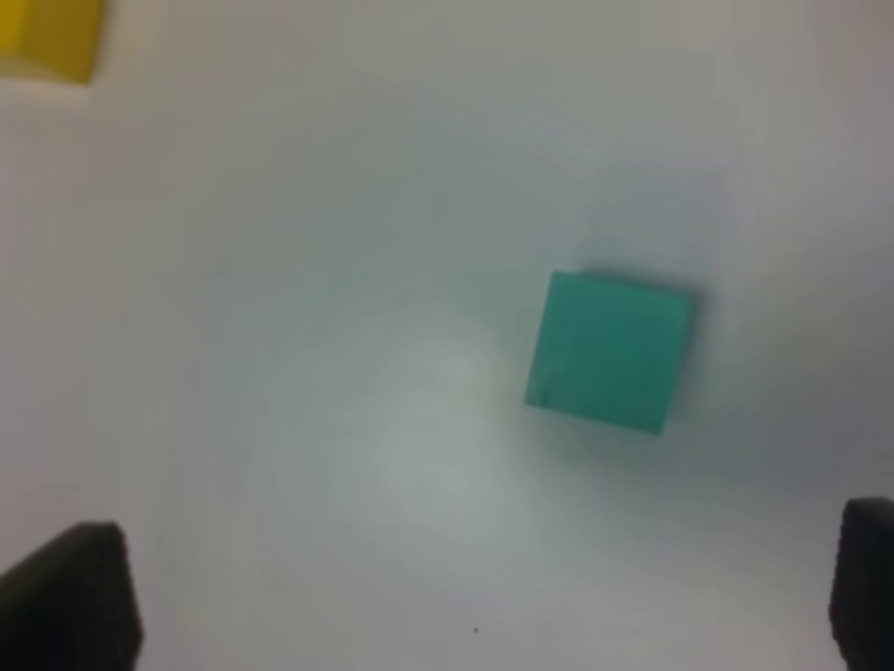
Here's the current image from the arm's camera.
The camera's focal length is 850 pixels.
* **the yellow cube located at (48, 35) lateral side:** Left
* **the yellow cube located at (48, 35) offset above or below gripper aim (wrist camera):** Up by 5.4 centimeters
